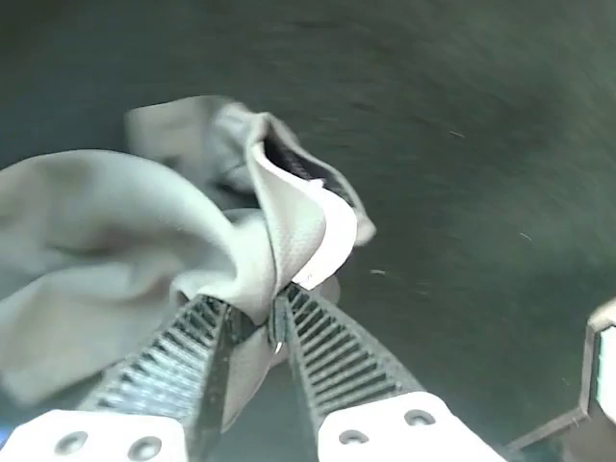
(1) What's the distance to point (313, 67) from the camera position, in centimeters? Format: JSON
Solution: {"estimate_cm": 28.6}
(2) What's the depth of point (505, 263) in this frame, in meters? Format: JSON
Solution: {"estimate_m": 0.271}
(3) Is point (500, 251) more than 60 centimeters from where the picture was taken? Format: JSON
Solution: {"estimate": false}
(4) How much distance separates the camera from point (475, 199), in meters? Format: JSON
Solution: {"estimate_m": 0.273}
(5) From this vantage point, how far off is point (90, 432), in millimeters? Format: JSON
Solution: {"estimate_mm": 70}
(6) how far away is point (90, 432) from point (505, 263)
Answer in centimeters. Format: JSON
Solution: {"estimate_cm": 25.8}
